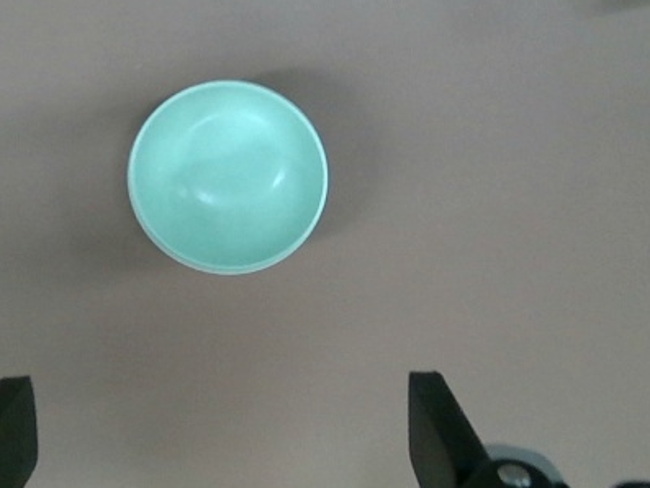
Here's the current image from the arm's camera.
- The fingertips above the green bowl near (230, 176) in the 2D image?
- no
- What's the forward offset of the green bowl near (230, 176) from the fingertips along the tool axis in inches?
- ~12.1 inches
